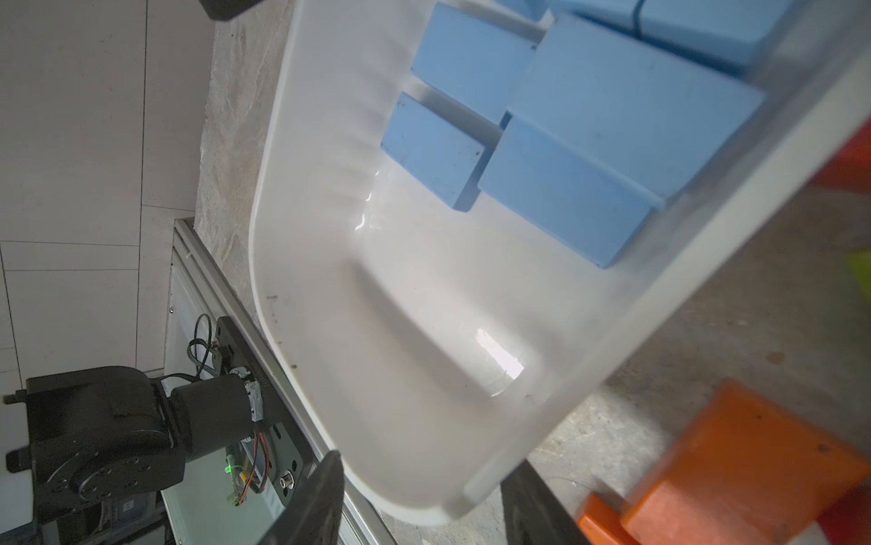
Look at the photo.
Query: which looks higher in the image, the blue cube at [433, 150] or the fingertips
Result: In the image, the blue cube at [433, 150] appears higher than the fingertips.
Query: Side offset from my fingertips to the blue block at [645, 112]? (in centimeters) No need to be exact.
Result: 6 centimeters to the right to line up with the blue block at [645, 112].
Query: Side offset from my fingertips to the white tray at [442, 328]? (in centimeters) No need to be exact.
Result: 1 centimeter to the right to line up with the white tray at [442, 328].
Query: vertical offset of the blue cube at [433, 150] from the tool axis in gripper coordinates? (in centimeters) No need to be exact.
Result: For the arm to point straight at the blue cube at [433, 150], its up/down shift in the gripper's frame is 8 centimeters up.
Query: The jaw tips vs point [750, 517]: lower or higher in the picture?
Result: In the picture, the jaw tips appear higher than point [750, 517].
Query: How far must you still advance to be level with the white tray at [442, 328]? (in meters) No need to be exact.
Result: 0.08 meters more.
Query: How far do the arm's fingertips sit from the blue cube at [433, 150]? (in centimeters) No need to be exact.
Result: About 12 centimeters.
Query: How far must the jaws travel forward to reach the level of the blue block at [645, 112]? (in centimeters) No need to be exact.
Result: Roughly 4 centimeters ahead of the tips.
